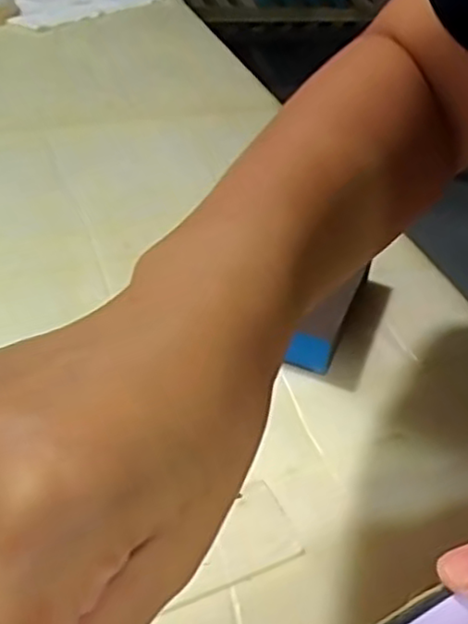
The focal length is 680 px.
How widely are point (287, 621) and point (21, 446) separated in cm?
18.1

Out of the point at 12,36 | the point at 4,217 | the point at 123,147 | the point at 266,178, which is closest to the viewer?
the point at 266,178

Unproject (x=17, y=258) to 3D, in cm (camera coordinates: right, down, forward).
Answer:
(-13.5, -3.3, 43.4)

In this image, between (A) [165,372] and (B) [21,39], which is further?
(B) [21,39]

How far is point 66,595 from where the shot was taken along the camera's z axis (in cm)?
12.0

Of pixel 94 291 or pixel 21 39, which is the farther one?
pixel 21 39

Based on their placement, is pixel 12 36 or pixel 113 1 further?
pixel 113 1

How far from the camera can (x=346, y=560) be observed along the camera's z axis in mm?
287

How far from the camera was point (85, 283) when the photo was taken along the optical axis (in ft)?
1.391

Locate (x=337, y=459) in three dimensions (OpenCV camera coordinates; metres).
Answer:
(0.050, 0.071, 0.325)

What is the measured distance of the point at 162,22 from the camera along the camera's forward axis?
0.749m

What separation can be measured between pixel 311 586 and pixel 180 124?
423 millimetres

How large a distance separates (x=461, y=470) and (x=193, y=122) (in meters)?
0.386

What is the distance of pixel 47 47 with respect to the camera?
698 millimetres

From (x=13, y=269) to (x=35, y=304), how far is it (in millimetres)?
35

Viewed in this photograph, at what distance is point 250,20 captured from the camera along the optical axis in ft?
7.120

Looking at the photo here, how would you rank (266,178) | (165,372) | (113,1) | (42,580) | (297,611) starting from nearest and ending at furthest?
(42,580) < (165,372) < (266,178) < (297,611) < (113,1)

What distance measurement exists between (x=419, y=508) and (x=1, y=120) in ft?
1.497

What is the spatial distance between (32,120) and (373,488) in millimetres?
427

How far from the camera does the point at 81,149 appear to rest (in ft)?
1.815

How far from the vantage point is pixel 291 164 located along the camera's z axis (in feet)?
0.756

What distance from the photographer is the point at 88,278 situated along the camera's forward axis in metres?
0.427

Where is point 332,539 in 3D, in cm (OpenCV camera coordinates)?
(4.3, 9.9, 29.4)
